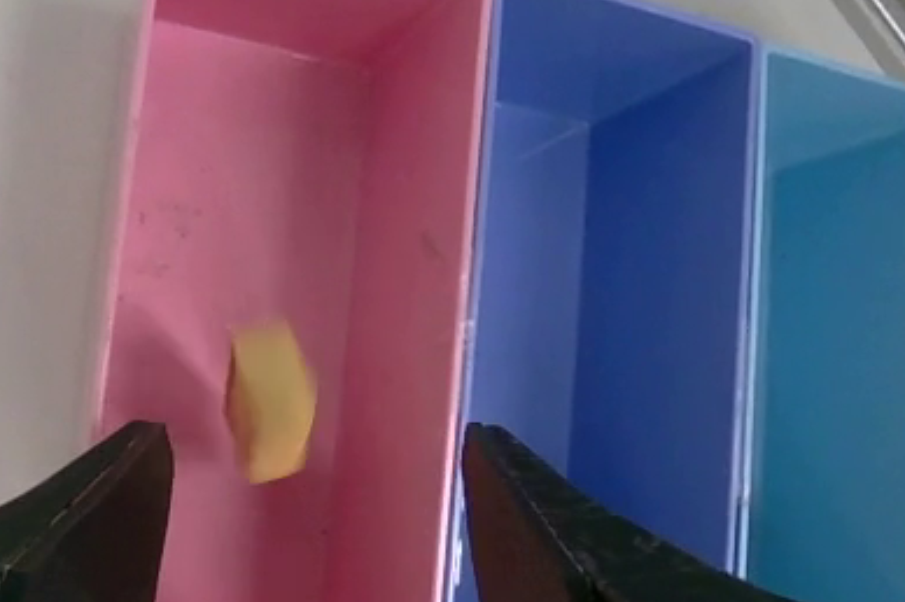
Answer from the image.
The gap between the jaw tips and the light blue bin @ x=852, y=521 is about 0.196 metres.
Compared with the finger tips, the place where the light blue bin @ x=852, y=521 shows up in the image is lower.
